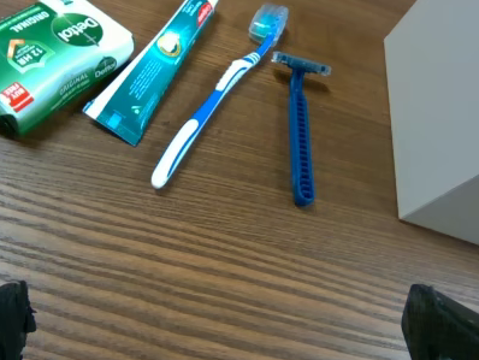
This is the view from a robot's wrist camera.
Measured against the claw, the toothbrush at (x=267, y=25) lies right.
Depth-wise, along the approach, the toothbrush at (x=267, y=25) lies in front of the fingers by 24.1 cm.
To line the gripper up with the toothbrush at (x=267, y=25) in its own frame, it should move 3.7 cm to the right and 3.7 cm up.
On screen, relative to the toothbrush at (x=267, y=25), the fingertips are lower.
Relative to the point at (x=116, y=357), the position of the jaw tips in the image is higher.
